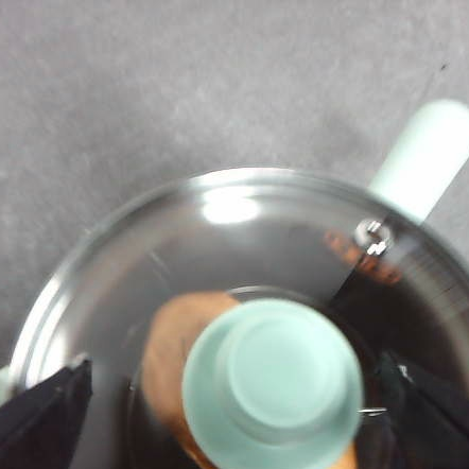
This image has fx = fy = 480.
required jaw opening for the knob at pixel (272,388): 2 inches
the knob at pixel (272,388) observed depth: 4 inches
